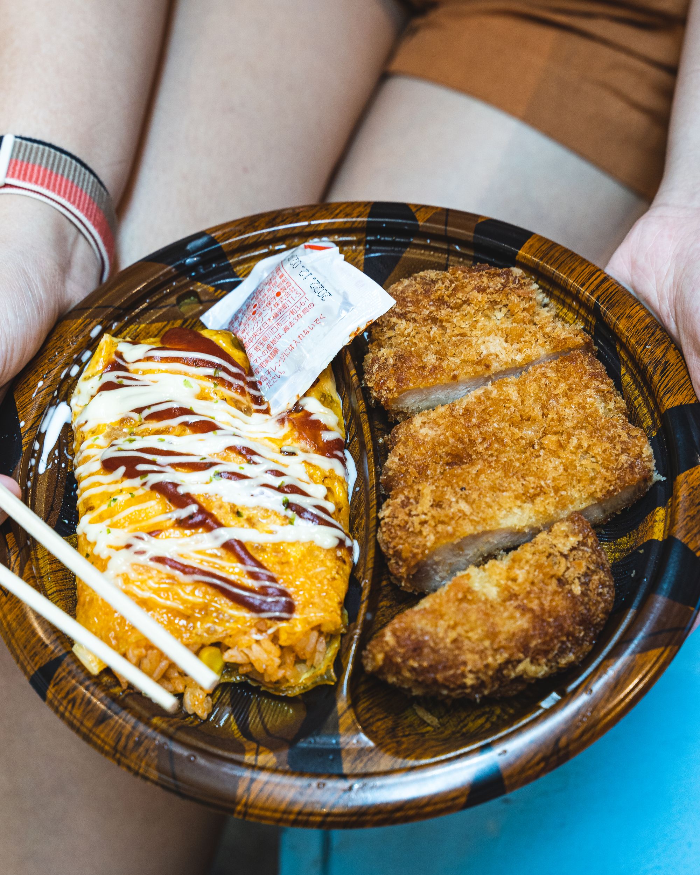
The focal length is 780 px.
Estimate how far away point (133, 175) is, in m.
0.343
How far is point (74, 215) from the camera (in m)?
0.295
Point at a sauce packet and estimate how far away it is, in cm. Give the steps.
Location: (298, 315)
Endpoints: (249, 357), (355, 268)
Size in pixels = sqrt((355 - 249)**2 + (357 - 268)**2) = 138 px
Actual size ~ 4.7 cm
Distance = focal length * actual size / size in pixels = 780 * 4.7 / 138 = 26.6 cm
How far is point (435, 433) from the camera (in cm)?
25.2
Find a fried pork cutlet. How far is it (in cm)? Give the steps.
Location: (508, 467)
Endpoints: (379, 536), (625, 410)
Size in pixels = sqrt((625 - 379)**2 + (536 - 410)**2) = 276 px
Actual size ~ 8.6 cm
Distance = focal length * actual size / size in pixels = 780 * 8.6 / 276 = 24.3 cm
